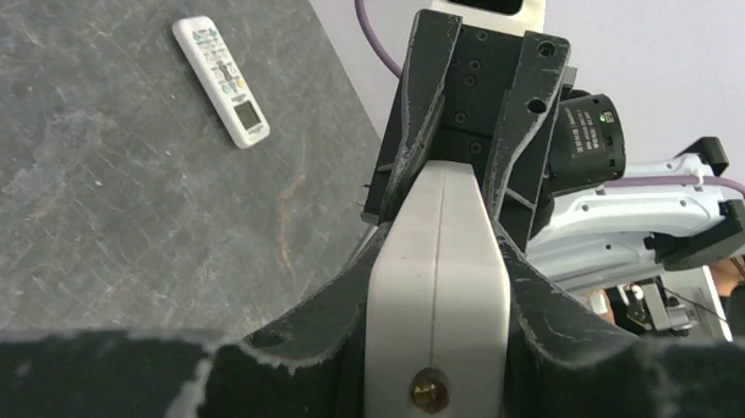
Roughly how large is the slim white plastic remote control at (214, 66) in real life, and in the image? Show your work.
Real span ≈ 13.1 cm
Edge pixels: (188, 18), (256, 142)
Span in the image = √((256 - 188)² + (142 - 18)²) = 141 px
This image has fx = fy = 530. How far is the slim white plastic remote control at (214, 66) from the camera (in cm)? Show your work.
Distance = focal length · real span / span in the image = 530 · 13.1 / 141 = 49.2 cm
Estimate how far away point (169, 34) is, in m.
0.49
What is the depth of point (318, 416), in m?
0.07
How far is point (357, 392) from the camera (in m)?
0.08
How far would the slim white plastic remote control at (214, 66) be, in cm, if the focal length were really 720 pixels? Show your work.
Distance = focal length · real span / span in the image = 720 · 13.1 / 141 = 66.9 cm
